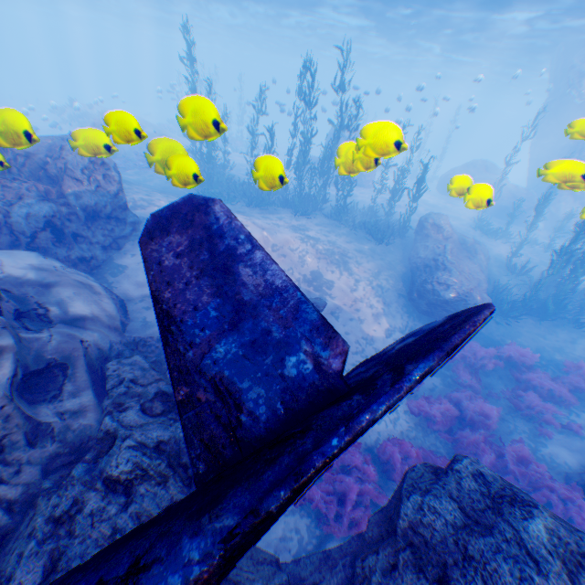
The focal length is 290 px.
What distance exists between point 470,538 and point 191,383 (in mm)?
3390

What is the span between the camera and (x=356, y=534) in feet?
15.9

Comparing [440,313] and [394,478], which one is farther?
[440,313]

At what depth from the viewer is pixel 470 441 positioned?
8.52 meters

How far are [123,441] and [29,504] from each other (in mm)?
1503

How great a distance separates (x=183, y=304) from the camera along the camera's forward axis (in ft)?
8.84

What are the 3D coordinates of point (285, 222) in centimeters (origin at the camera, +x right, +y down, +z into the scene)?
(-38, -384, 1605)

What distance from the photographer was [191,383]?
2.49 meters

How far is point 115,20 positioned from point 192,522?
238 feet

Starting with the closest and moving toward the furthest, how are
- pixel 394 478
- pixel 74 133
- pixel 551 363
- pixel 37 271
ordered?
1. pixel 74 133
2. pixel 37 271
3. pixel 394 478
4. pixel 551 363

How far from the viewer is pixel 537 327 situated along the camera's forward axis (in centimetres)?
1350

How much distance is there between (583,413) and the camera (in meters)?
9.62

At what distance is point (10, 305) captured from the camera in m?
5.27

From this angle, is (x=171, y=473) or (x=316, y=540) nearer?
(x=171, y=473)

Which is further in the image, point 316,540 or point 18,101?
point 18,101

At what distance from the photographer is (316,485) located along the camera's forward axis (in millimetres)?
6965

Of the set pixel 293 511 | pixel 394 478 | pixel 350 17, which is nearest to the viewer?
pixel 293 511

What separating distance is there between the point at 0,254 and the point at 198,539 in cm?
724

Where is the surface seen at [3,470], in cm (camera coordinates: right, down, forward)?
(-355, 218, 359)

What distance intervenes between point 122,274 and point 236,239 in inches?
299

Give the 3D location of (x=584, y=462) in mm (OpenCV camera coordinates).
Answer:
(8050, 4699, 8062)

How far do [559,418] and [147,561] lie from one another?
41.6 feet

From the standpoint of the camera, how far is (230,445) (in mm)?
2355
